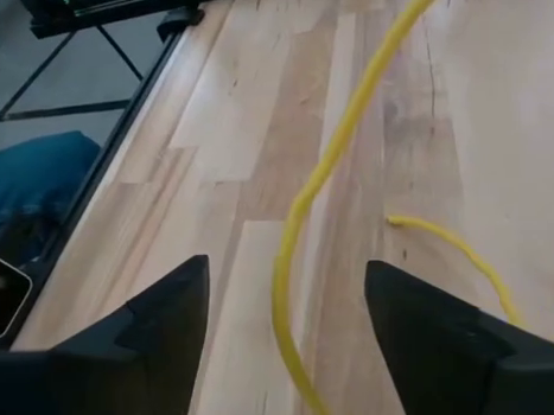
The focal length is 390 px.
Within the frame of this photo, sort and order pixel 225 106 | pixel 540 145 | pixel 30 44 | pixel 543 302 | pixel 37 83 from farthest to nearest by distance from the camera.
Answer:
pixel 30 44
pixel 37 83
pixel 225 106
pixel 540 145
pixel 543 302

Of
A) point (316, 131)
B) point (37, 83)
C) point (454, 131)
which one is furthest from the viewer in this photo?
point (37, 83)

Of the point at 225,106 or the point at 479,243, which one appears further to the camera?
the point at 225,106

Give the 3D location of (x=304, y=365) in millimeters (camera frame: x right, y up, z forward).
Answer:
(13, -78, 190)

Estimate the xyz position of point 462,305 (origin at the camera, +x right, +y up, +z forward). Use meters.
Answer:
(0.037, -0.020, 0.080)

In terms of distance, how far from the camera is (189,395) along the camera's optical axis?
0.09m

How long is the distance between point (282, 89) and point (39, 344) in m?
0.26

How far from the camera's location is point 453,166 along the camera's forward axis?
24.2 cm

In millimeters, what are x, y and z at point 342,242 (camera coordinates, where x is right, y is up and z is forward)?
(38, -20, 228)

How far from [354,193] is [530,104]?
5.10 inches

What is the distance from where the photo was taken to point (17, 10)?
3.30 meters

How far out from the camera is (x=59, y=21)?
54.6cm

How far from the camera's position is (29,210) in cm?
51.9

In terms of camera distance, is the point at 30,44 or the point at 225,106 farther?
the point at 30,44

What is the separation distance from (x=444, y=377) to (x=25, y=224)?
0.28m

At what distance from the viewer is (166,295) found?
77 millimetres

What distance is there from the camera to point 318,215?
244 mm

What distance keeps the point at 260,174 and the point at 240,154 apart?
0.03 m

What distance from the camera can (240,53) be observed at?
1.275 feet

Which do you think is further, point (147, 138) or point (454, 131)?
point (147, 138)

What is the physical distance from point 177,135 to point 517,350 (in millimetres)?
308

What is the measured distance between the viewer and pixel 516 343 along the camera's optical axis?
6.5 cm

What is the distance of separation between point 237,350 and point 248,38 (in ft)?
1.06
